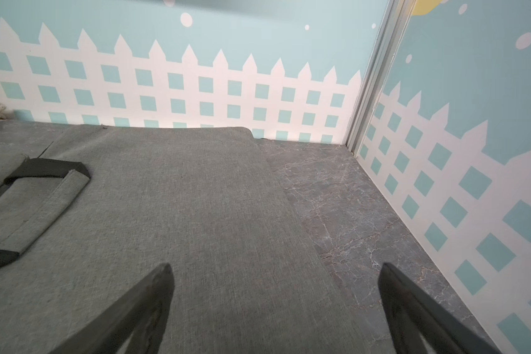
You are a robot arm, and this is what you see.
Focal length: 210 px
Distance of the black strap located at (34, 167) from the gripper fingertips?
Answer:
33.4 cm
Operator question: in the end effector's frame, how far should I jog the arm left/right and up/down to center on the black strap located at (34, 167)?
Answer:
left 29.3 cm; down 3.0 cm
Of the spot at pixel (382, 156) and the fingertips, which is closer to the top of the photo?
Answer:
the spot at pixel (382, 156)
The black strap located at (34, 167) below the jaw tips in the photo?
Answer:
no
